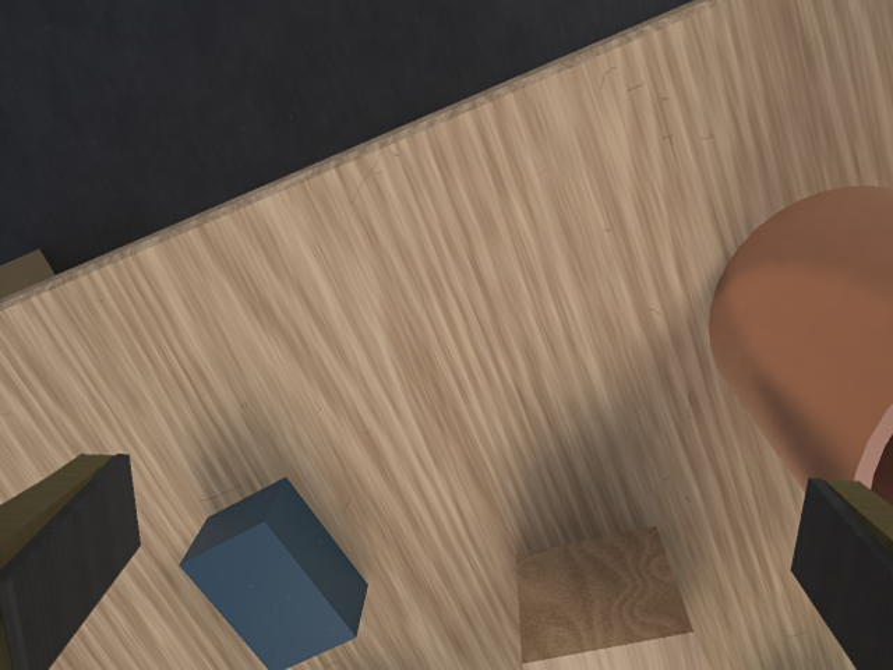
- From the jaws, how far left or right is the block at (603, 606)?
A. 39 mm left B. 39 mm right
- B
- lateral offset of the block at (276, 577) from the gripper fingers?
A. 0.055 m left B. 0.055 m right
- A
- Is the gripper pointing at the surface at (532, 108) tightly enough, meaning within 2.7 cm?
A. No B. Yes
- A
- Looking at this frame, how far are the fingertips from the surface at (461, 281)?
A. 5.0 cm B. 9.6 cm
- B
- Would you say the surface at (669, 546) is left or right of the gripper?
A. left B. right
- B
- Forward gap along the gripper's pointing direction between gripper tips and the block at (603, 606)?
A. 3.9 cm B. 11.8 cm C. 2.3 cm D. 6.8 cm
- D
